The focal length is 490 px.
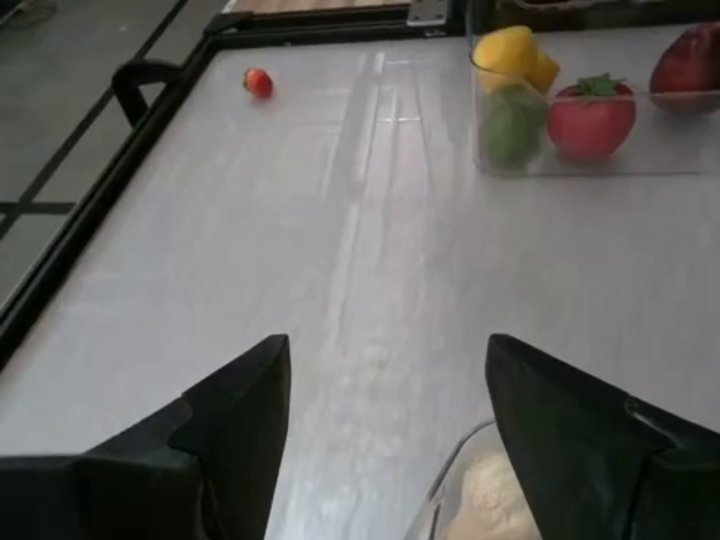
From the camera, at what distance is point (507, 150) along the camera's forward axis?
44.8 centimetres

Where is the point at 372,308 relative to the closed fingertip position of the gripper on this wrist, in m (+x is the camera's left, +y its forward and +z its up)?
(-0.003, 0.278, -0.010)

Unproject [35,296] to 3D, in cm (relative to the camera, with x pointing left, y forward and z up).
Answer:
(29.1, 42.2, -2.3)

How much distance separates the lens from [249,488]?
0.075 metres

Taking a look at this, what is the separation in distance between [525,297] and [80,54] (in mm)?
3314

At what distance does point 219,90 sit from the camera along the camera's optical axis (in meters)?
0.634

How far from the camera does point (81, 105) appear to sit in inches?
95.63

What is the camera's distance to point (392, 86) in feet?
1.939

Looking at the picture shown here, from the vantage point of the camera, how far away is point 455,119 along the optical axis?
533mm

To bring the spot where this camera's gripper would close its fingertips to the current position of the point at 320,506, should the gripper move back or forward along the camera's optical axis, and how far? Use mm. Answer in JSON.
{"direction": "forward", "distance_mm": 189}

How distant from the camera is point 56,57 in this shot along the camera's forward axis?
2844 millimetres

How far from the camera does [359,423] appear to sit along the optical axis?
0.329 meters

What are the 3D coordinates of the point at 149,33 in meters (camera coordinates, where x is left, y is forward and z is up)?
(1.282, 2.896, 1.434)

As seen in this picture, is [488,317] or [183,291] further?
[183,291]

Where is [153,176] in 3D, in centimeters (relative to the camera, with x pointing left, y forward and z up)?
(23.0, 53.3, 10.5)

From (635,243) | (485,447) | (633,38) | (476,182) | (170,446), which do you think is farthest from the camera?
(633,38)

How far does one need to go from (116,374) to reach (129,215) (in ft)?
0.623

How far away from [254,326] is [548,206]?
10.83 inches

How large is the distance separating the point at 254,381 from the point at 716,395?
34.5cm

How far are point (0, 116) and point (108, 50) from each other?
723 millimetres

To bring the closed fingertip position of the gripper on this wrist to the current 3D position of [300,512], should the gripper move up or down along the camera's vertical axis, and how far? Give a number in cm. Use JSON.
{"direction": "down", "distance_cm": 13.0}

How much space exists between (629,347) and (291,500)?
0.251m

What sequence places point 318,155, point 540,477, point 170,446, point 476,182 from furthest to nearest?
point 318,155 → point 476,182 → point 540,477 → point 170,446

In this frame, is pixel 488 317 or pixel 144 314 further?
pixel 144 314

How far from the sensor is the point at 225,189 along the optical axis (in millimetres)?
503

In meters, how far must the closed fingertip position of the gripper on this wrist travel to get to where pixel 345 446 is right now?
0.233

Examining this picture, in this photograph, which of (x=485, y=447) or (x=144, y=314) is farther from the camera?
(x=144, y=314)
